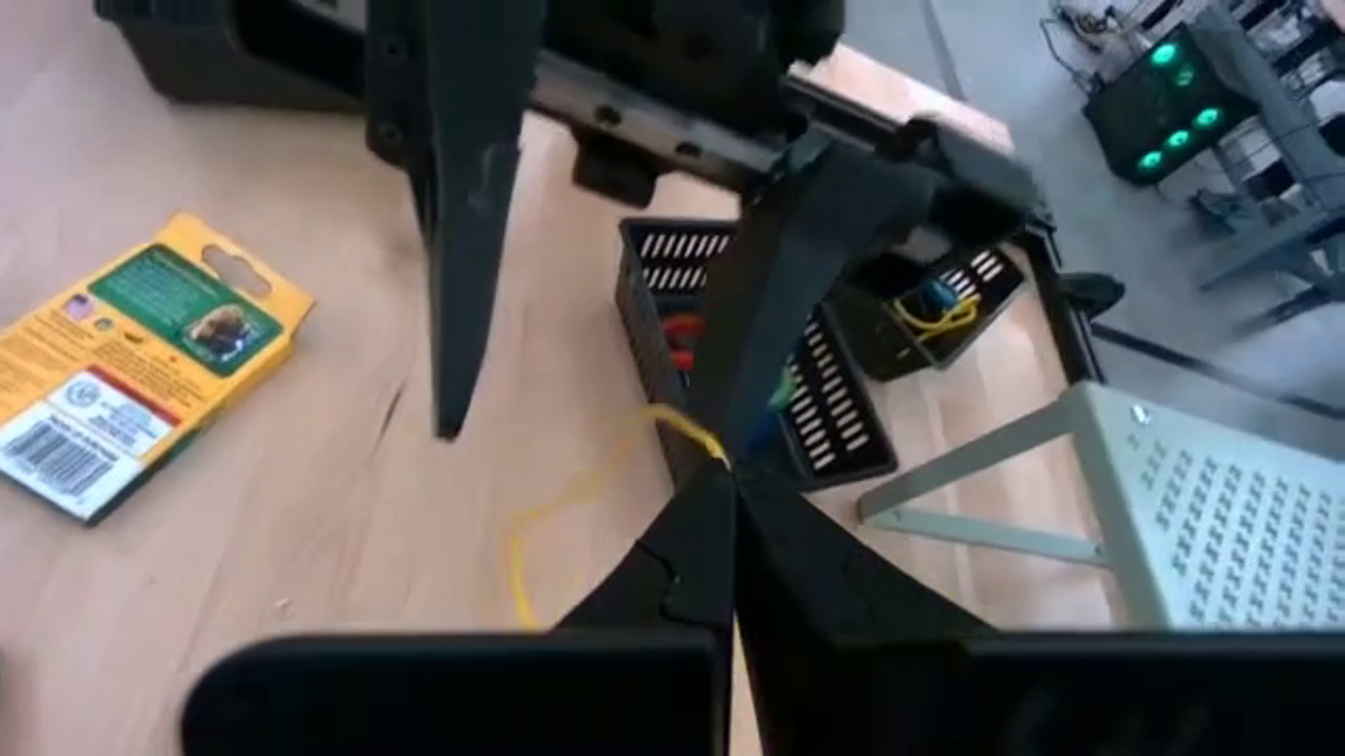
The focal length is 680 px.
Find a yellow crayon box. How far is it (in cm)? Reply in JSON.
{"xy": [152, 343], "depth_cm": 26.4}
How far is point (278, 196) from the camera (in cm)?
33.0
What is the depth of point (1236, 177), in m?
2.978
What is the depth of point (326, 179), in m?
0.345
